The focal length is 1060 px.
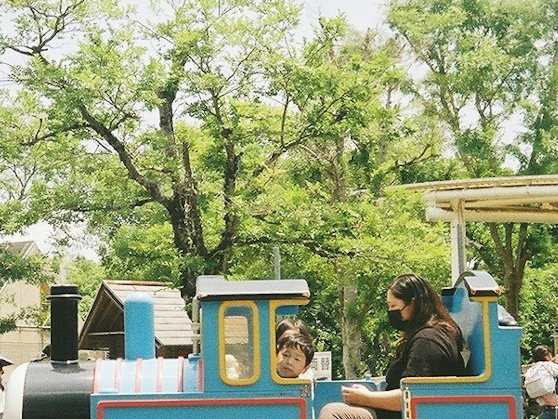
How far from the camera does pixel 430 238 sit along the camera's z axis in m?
27.9

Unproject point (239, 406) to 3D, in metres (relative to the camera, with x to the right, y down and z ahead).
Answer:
(-0.26, 1.29, 6.90)

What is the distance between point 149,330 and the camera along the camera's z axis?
7.95 m

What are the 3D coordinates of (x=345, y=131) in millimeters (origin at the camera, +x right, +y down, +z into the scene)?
(1332, -1556, 21637)

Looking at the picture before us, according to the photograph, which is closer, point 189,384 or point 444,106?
point 189,384

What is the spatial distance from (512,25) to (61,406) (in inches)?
1200

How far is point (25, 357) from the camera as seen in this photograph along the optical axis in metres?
43.7

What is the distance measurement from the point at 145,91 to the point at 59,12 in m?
2.89

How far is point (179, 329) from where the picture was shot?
1406 centimetres

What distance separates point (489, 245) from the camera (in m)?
35.4

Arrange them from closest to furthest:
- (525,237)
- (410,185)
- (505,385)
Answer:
(505,385) → (410,185) → (525,237)

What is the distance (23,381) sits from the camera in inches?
284

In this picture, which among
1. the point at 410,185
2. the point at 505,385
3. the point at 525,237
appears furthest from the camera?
the point at 525,237

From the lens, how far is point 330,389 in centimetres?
820

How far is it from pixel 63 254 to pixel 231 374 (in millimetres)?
25157

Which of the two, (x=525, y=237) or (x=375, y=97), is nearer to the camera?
(x=375, y=97)

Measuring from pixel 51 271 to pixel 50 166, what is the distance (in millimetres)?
9377

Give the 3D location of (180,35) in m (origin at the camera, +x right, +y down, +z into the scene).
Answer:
(-1.95, -3.41, 20.86)

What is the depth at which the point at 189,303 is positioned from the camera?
23.0 m

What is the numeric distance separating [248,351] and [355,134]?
15078 millimetres

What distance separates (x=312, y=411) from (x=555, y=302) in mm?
27986

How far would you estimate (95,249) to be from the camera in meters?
33.5

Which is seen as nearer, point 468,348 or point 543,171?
point 468,348
